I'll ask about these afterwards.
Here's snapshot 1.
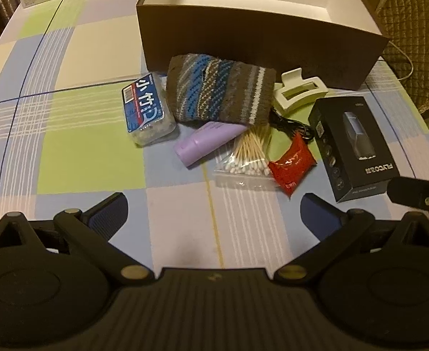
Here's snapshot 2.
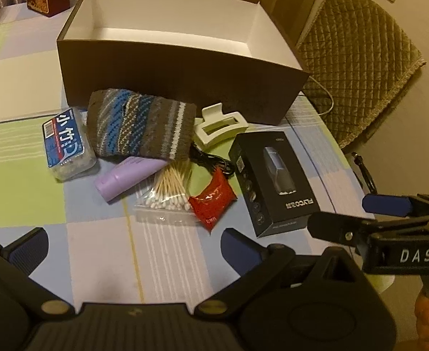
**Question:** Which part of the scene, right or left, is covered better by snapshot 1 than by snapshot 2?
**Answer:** left

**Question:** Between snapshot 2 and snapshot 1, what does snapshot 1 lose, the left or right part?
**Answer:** right

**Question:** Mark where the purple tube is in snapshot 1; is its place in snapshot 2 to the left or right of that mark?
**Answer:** left

